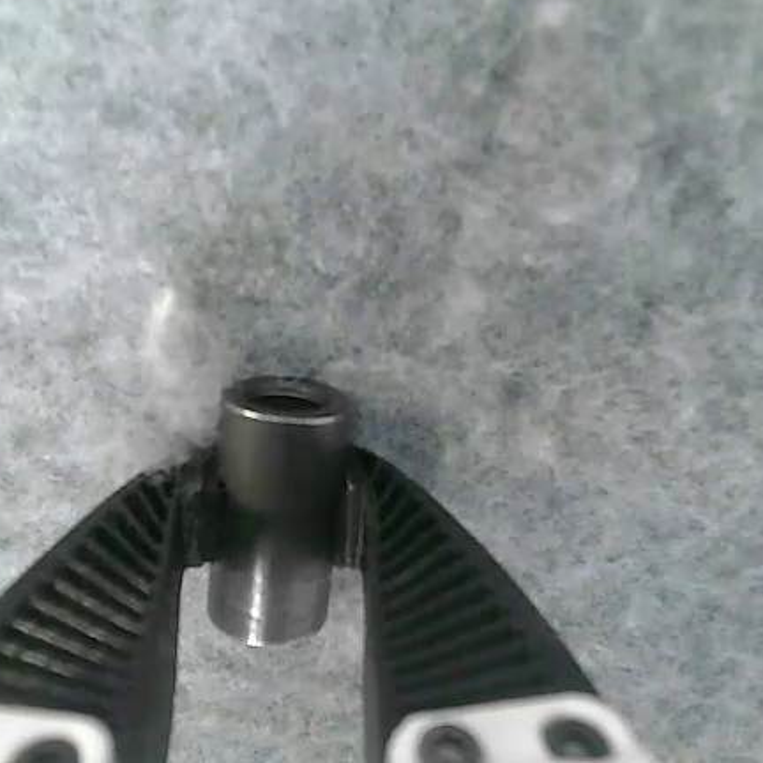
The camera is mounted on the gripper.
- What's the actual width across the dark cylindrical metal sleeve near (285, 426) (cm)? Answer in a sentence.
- The span of the dark cylindrical metal sleeve near (285, 426) from edge to edge is 1.5 cm.
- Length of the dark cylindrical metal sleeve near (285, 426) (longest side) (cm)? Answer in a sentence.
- Along its longest axis, the dark cylindrical metal sleeve near (285, 426) measures 3.7 cm.
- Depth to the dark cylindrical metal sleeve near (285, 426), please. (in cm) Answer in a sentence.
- The dark cylindrical metal sleeve near (285, 426) appears at a camera distance of 10.4 cm.
